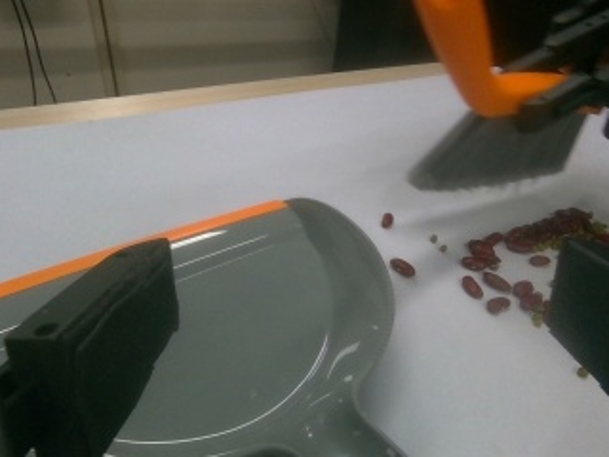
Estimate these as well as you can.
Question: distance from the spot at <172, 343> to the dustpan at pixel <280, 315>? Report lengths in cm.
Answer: ~5.2 centimetres

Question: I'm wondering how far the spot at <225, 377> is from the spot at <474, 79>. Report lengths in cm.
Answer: roughly 18.5 centimetres

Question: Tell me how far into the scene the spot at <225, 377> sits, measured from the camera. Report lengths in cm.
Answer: Looks like 17.5 centimetres.

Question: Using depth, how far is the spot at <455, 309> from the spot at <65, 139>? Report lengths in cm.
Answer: Straight line: 30.4 centimetres.

